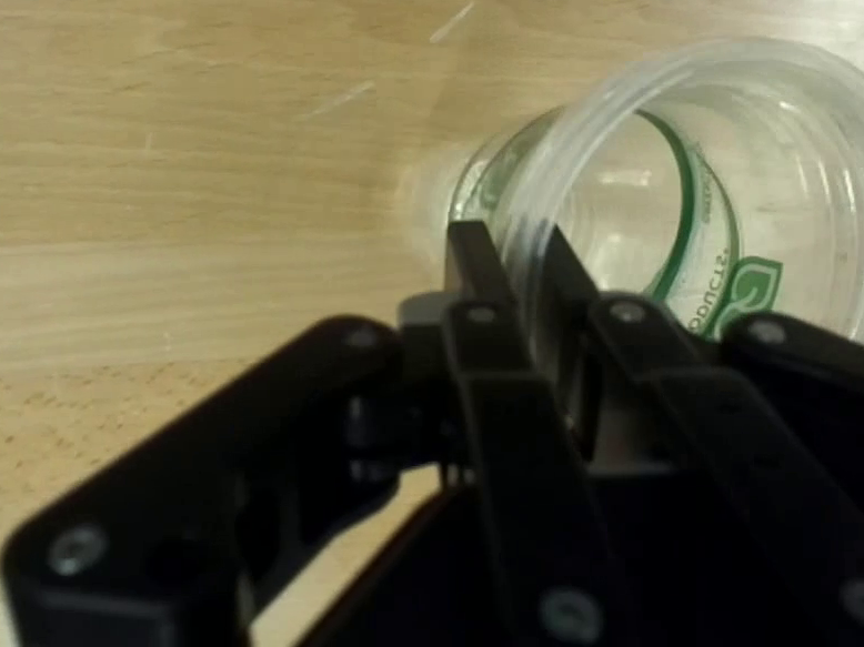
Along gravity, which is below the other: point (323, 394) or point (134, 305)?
Point (134, 305)
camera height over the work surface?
269 millimeters
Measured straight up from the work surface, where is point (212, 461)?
183 millimeters
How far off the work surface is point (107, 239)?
0 millimeters
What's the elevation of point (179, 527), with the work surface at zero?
193 millimeters
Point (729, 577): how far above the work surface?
201 millimeters
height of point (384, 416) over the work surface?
162 millimeters
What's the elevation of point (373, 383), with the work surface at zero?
164 millimeters
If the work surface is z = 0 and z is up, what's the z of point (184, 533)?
193 millimeters
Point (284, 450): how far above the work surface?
177 millimeters
